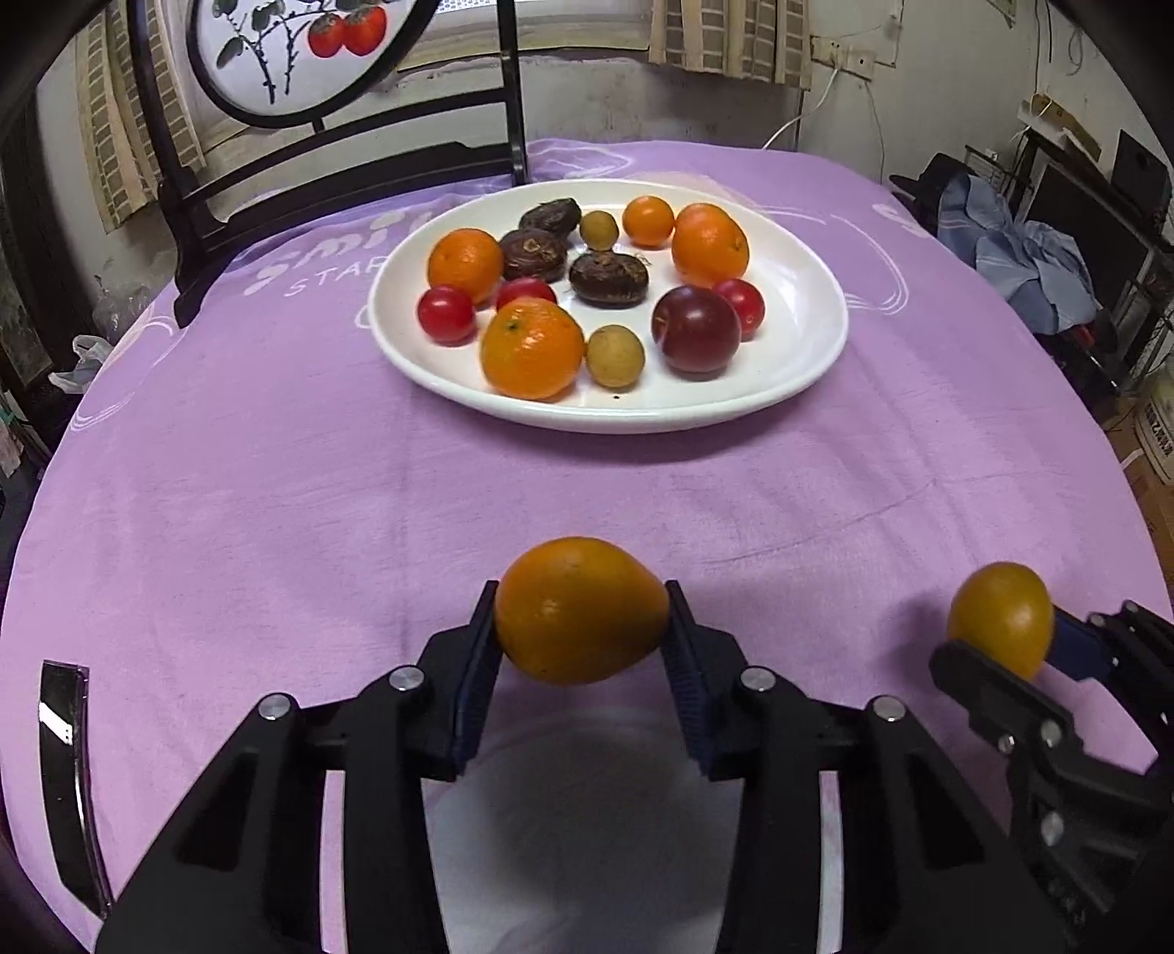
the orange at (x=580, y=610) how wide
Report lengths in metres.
0.040
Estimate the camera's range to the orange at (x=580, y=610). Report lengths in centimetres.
9.2
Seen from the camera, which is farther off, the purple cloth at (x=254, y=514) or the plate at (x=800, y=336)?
plate
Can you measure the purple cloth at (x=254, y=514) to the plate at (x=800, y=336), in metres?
0.278
